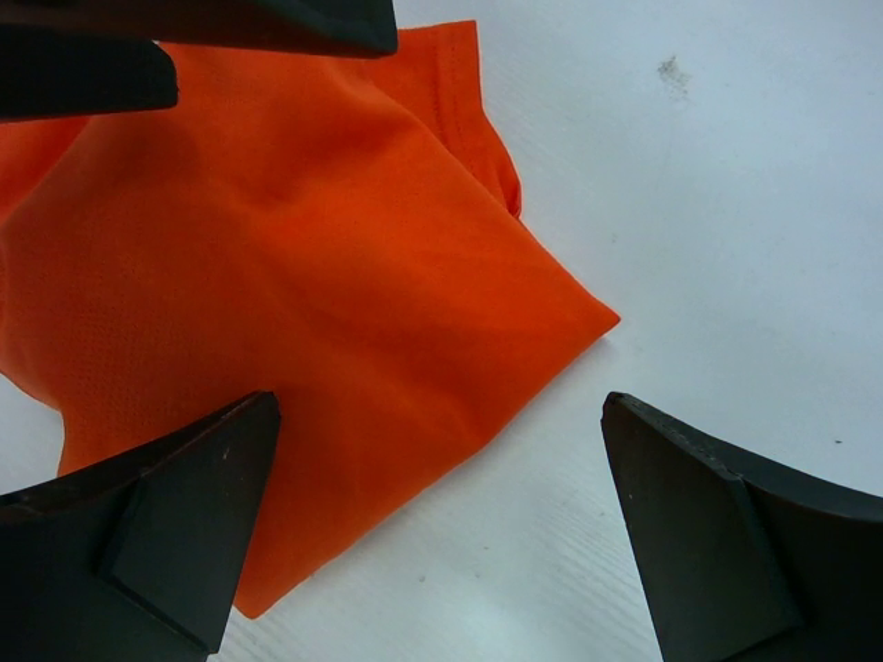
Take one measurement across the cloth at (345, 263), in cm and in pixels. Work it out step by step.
True size ≈ 17.9 cm
Endpoints: (56, 406), (516, 179)
Size in the image = √((516 − 56)² + (406 − 179)²) = 513 px
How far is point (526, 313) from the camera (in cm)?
18.7
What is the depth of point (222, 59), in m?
0.16
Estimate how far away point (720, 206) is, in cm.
23.5
